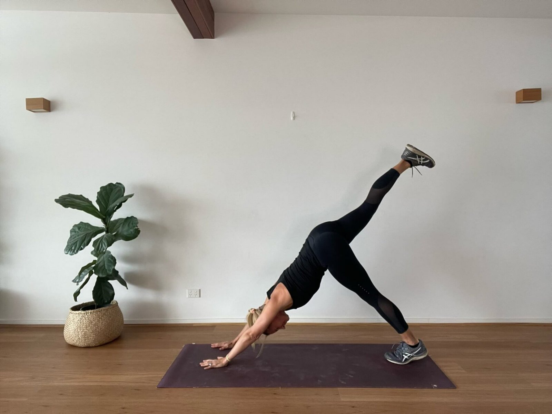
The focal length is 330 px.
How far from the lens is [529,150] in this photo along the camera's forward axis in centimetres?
317

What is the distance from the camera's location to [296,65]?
10.3 ft

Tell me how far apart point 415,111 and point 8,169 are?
12.8 feet

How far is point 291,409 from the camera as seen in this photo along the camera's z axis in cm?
181

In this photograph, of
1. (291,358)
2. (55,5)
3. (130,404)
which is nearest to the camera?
(130,404)

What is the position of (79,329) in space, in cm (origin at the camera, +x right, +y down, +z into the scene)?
(-155, 97, 261)

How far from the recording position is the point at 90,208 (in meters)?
2.76

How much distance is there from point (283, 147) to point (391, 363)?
1.99 meters

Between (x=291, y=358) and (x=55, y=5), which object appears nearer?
(x=291, y=358)

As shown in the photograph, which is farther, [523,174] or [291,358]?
[523,174]

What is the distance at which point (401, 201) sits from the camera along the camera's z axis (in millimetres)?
3148

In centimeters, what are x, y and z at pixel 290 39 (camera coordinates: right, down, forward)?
(14, -158, 313)

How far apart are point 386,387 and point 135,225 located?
2.22 metres

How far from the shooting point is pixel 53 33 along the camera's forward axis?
3.10 metres

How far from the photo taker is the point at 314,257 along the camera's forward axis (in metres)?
2.28

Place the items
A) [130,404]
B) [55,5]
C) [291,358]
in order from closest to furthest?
[130,404] → [291,358] → [55,5]

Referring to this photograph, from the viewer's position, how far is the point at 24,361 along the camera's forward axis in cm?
239

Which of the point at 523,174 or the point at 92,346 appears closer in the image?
the point at 92,346

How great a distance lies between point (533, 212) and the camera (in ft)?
10.4

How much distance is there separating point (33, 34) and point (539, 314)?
216 inches

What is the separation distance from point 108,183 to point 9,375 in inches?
62.4

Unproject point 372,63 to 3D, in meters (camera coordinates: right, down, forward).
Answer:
(0.92, -1.36, 3.13)

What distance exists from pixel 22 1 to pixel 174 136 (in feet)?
5.79
